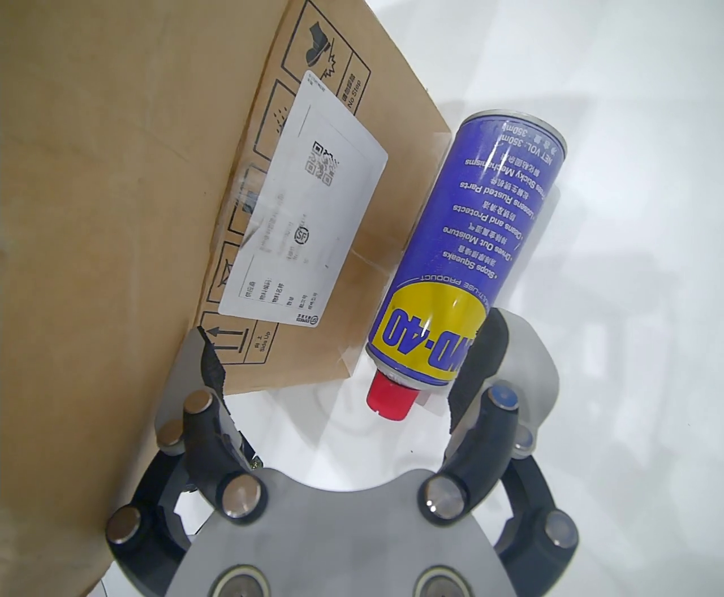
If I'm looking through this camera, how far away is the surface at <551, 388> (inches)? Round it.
Maybe 3 inches.
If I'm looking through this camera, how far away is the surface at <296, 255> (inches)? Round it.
Maybe 7 inches.
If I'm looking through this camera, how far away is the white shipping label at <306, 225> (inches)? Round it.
Maybe 7 inches.
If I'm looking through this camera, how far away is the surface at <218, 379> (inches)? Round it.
Maybe 4 inches.
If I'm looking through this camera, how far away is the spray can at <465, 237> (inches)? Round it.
Maybe 6 inches.
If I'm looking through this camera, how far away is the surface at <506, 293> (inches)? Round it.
Maybe 8 inches.
